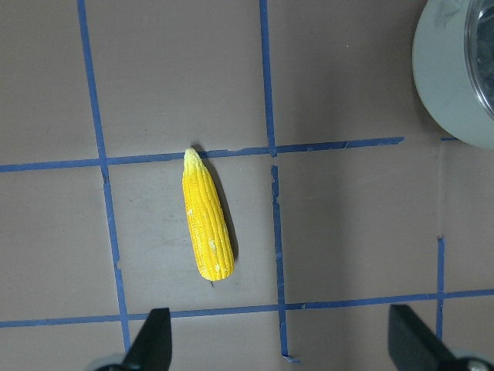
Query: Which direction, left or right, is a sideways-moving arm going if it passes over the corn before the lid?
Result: right
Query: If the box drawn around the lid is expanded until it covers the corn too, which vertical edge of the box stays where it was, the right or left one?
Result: right
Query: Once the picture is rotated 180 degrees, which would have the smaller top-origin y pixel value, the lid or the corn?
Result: the corn
